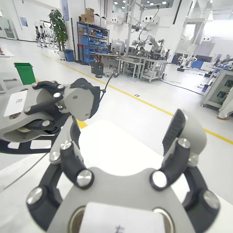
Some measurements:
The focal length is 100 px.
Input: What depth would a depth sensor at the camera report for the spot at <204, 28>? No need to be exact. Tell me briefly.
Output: Approximately 14 feet.
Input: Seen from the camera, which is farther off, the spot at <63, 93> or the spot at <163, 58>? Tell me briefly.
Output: The spot at <163, 58>, I'd say.
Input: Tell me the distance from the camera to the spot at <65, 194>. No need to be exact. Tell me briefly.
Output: Maybe 1 foot.
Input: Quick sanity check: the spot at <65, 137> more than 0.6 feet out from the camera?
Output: Nope
